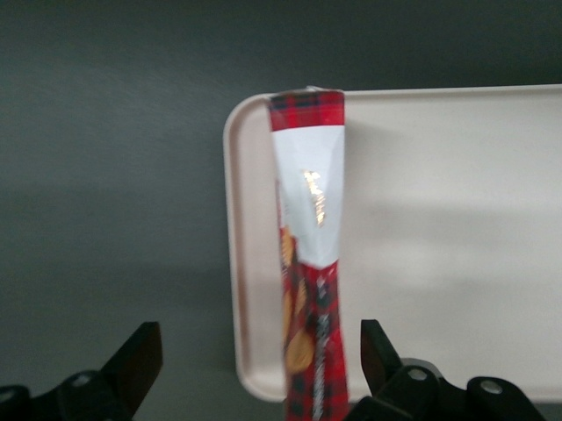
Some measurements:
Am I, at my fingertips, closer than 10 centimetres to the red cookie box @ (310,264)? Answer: Yes.
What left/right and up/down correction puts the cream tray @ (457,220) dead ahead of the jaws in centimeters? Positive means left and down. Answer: -15.7, -2.8
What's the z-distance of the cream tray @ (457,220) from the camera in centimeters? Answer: 28.0
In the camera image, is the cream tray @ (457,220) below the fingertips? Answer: No.
